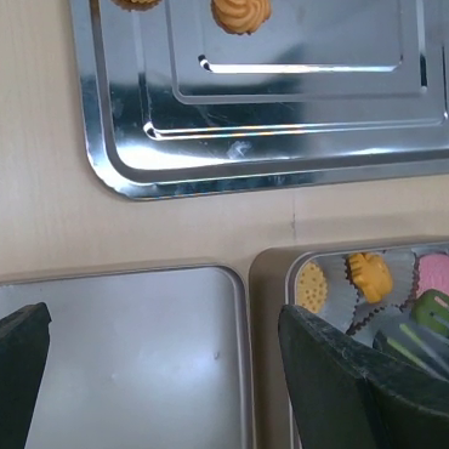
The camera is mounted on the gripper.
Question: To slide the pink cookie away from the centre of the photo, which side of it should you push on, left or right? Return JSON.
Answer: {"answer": "left"}

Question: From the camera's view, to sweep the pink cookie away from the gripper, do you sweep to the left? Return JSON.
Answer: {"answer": "no"}

